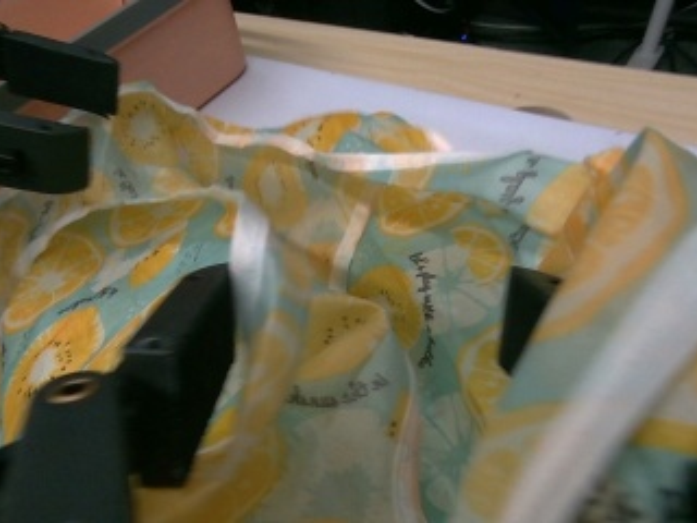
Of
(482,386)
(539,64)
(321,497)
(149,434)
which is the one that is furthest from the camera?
(539,64)

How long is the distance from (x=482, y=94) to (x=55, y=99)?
27.9cm

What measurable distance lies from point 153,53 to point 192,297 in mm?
279

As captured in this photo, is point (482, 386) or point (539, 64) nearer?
point (482, 386)

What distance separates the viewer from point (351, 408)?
0.506 ft

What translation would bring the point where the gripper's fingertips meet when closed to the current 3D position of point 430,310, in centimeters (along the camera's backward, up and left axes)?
(-7.0, -1.0, -2.9)

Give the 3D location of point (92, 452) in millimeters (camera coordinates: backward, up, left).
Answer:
(-53, -22, 30)

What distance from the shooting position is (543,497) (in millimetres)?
62

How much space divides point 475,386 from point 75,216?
0.580ft

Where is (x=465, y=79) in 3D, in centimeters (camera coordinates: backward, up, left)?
(-36.7, 13.9, -8.9)

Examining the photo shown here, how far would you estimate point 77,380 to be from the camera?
68 mm

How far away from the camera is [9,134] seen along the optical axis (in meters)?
0.131

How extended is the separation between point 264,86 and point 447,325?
10.60 inches

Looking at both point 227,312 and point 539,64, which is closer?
point 227,312

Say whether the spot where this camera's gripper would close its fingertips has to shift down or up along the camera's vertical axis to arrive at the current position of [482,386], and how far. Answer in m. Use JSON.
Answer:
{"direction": "down", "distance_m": 0.035}

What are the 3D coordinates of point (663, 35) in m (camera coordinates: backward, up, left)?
(-1.480, 0.682, -0.949)

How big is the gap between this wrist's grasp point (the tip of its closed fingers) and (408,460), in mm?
71

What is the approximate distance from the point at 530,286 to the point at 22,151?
0.474 feet

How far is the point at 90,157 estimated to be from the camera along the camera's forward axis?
0.144m

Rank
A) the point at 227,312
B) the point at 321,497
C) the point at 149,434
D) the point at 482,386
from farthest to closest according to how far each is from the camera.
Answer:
the point at 482,386 > the point at 321,497 > the point at 227,312 > the point at 149,434

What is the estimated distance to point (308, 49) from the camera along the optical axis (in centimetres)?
43.7

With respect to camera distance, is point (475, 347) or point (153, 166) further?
point (153, 166)

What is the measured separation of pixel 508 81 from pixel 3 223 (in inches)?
13.16

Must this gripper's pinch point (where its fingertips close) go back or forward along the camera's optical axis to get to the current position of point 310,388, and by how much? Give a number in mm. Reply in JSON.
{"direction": "forward", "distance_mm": 45}

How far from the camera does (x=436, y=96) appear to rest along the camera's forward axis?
32.4 centimetres

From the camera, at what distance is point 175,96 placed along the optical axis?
332mm

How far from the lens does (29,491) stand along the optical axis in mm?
48
